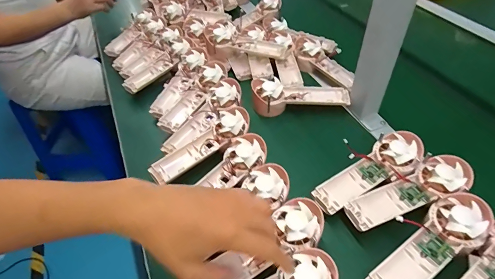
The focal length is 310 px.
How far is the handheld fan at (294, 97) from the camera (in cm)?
57.6
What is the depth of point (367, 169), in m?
0.42
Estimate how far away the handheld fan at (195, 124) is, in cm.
54.1
